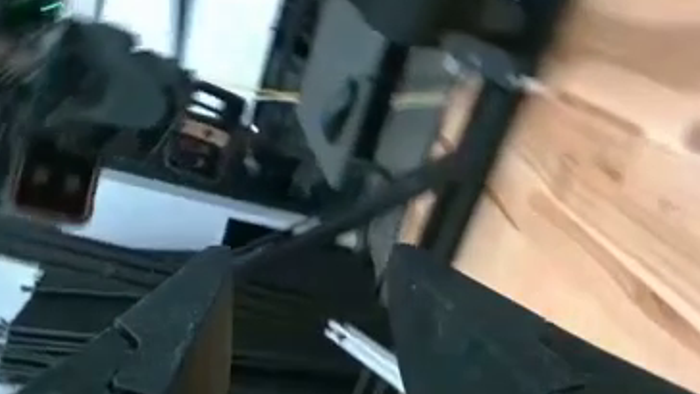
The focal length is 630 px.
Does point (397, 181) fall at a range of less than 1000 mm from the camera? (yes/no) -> Yes.
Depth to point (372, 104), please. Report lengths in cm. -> Around 102.4 cm.
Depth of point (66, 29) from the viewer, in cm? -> Looks like 28.0 cm.
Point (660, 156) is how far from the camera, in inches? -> Estimated at 18.0 in.
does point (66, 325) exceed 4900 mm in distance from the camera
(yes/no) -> No.
